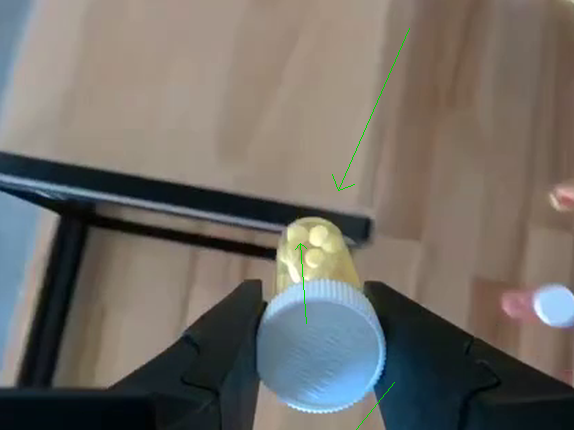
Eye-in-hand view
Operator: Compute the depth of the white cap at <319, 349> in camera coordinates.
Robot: 83mm
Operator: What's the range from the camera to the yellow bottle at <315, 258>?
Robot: 103mm
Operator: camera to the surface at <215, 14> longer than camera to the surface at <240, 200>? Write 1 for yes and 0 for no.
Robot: 1
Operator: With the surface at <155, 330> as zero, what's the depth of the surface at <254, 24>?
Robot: -113mm
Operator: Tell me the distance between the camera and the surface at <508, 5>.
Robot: 406mm
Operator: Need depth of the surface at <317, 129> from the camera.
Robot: 230mm
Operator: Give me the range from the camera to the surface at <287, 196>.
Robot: 223mm
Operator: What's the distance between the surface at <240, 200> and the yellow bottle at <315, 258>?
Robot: 93mm
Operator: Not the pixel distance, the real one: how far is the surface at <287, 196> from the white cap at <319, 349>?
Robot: 145mm
